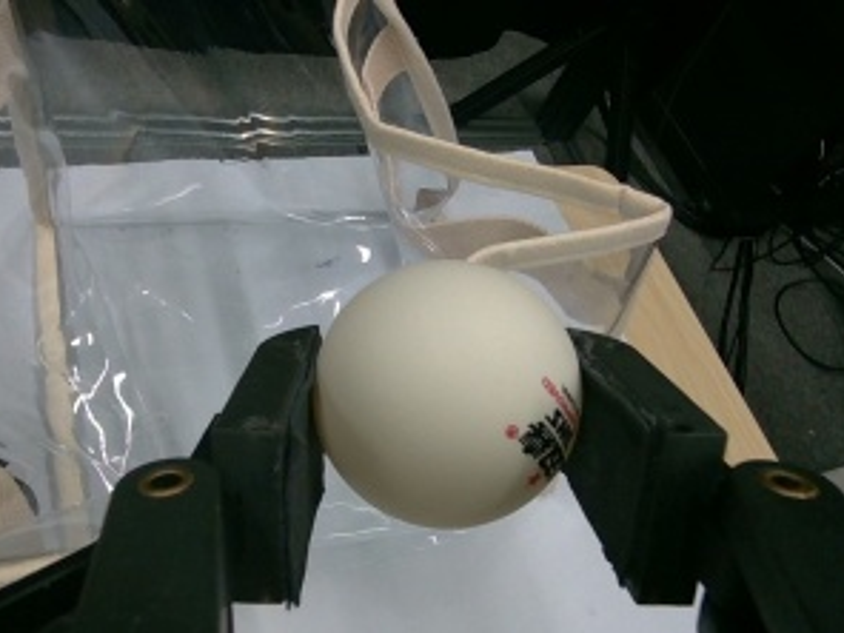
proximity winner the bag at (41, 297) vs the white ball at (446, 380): The white ball
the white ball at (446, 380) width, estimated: 3.6 centimeters
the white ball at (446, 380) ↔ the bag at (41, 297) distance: 30.9 centimeters
